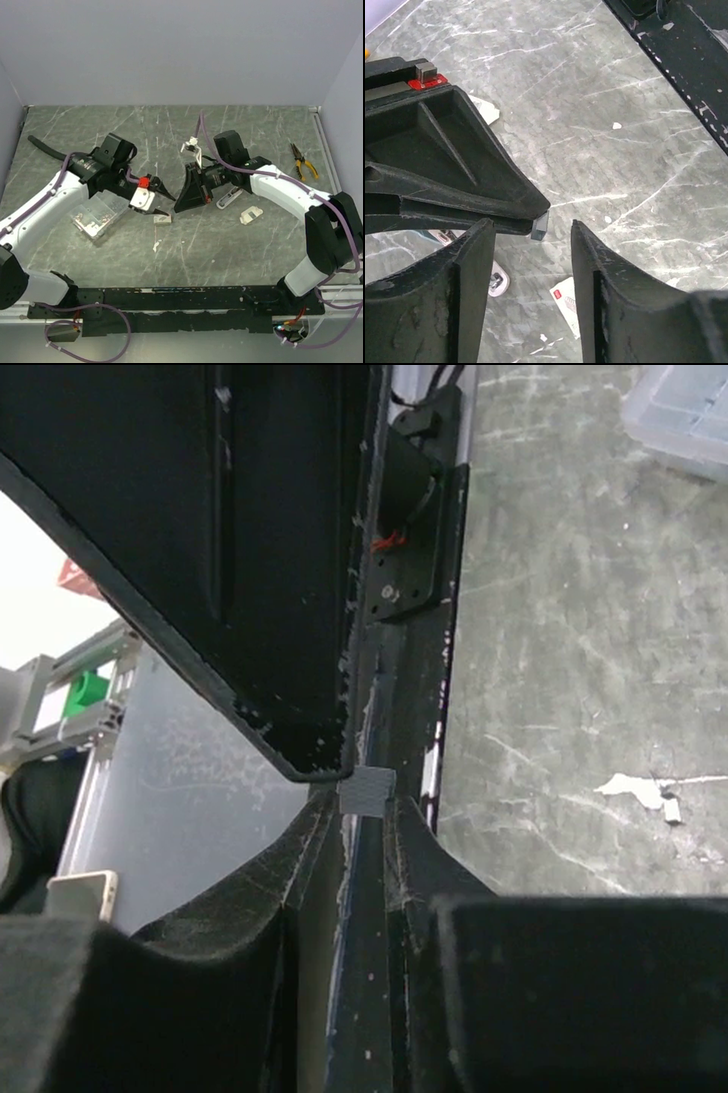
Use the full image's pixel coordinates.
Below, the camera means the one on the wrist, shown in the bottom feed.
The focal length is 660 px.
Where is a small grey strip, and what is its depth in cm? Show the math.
Pixel: (366, 791)
Opposite edges: (364, 816), (368, 766)
Apparent size = √((368 - 364)² + (816 - 766)²) = 50 px
True size ≈ 1.2 cm
Depth = focal length · true size / apparent size = 660 · 1.2 / 50 = 15.8 cm
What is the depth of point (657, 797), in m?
0.30
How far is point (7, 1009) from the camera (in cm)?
3.1
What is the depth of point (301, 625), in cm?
11.2
